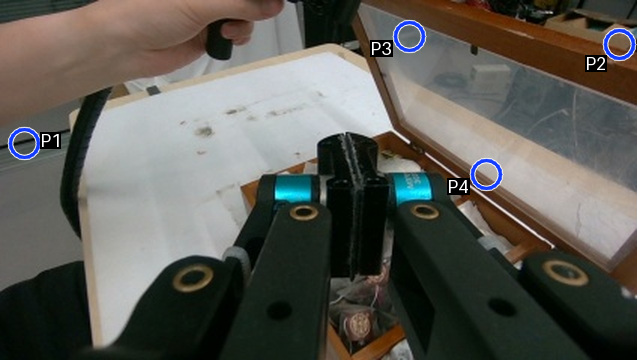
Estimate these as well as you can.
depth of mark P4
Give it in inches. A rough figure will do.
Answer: The depth of mark P4 is 11 inches.
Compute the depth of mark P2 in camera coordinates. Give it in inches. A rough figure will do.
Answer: The distance from the camera to mark P2 is 71 inches.
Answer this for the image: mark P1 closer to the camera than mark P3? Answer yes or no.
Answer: no
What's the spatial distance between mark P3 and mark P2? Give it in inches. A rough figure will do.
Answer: The 3D distance between mark P3 and mark P2 comes to 92 inches.
